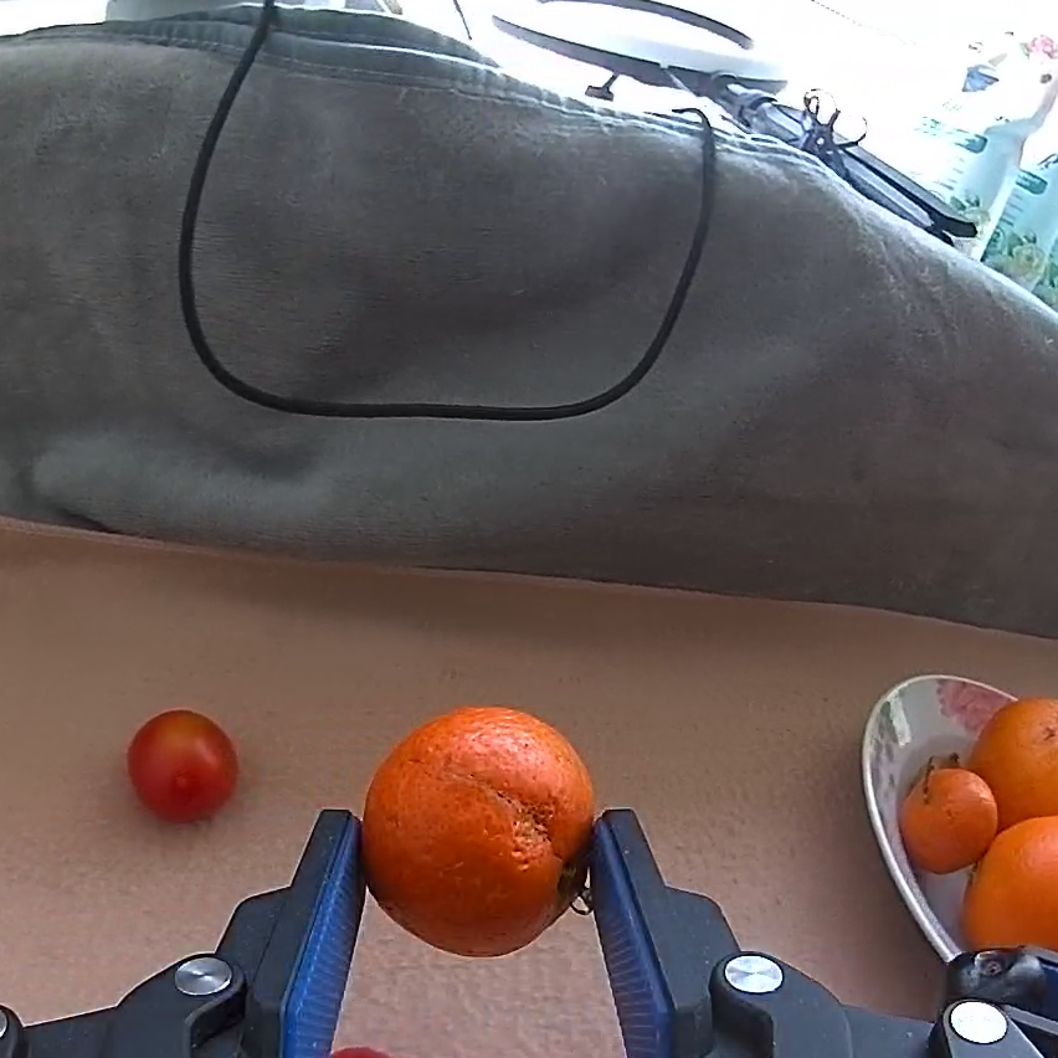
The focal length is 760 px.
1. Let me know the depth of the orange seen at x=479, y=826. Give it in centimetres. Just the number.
10.5
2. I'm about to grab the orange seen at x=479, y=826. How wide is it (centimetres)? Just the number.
3.3
